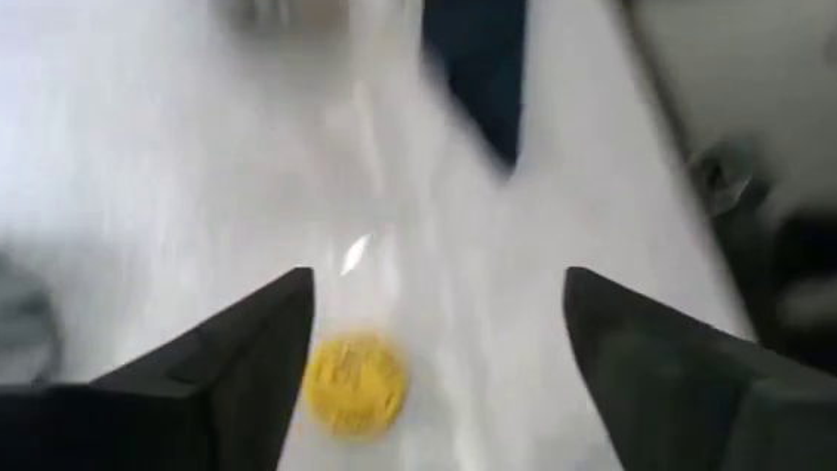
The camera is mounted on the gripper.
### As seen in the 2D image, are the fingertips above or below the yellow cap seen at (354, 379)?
Above.

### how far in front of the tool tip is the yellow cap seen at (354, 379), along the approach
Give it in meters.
0.083 m.

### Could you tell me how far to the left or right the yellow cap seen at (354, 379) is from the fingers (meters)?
0.031 m left.

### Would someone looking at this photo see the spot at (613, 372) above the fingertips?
No.

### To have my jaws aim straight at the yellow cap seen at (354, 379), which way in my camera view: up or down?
Down.

